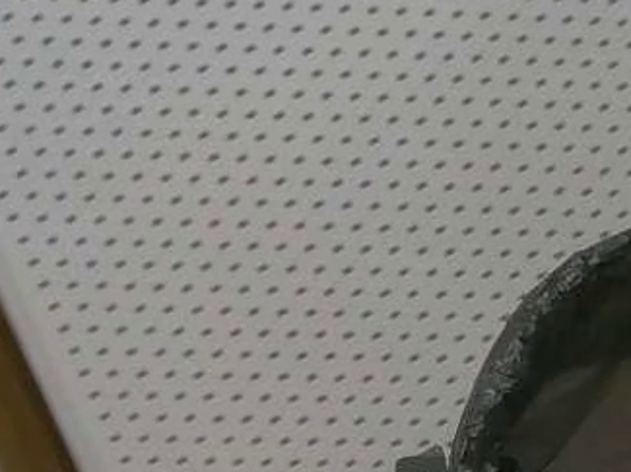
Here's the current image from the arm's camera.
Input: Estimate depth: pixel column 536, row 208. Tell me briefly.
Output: Somewhere near 0.515 m.
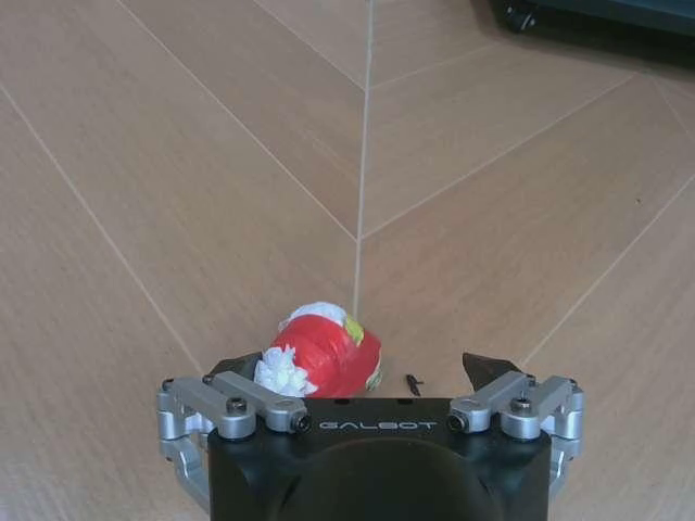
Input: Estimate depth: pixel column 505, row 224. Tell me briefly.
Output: Somewhere near 0.346 m.
